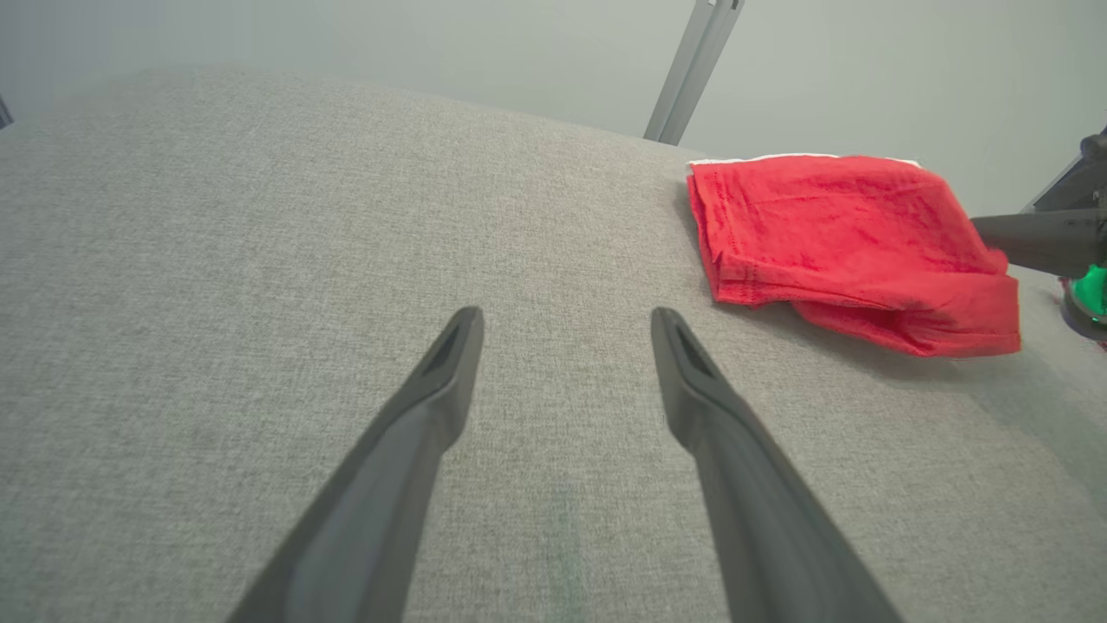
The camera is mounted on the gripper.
I'm curious how long the garment seen at (840, 234) is. In centimetres, please. Roughly is fine. Digits only.

18

What's the range from the camera to the garment seen at (840, 234), in centimetres? Roughly is fine. Digits only.

24

